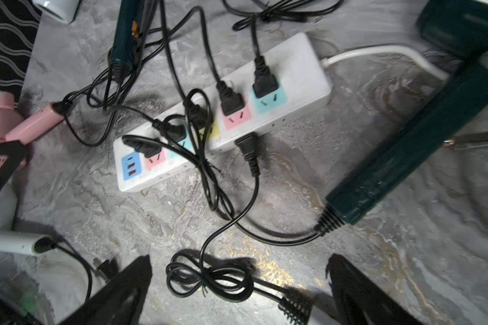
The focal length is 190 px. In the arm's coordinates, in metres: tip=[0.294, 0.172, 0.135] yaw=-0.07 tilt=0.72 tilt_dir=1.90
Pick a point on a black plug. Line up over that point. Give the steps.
Black plug: at (232, 101)
Where the gripper would land: (281, 231)
Offset right in the picture ≈ -0.043 m
Offset up in the picture ≈ 0.132 m
Picture right, in the arm's axes = (cos(yaw), sin(yaw)) = (cos(-0.07), sin(-0.07)) = (0.998, -0.070)
Picture up, in the arm's axes = (-sin(yaw), cos(yaw)) = (0.070, 0.998)
Move = offset right · picture right + offset up · picture up = -0.043 · (0.998, -0.070) + 0.132 · (0.070, 0.998) = (-0.034, 0.135) m
New position = tip + move = (0.294, 0.172) + (-0.034, 0.135) = (0.260, 0.307) m
Distance to move = √((-0.034)² + 0.135²) = 0.139 m
Lined up before the move (within 0.02 m)? 0.139 ≥ 0.02, so no
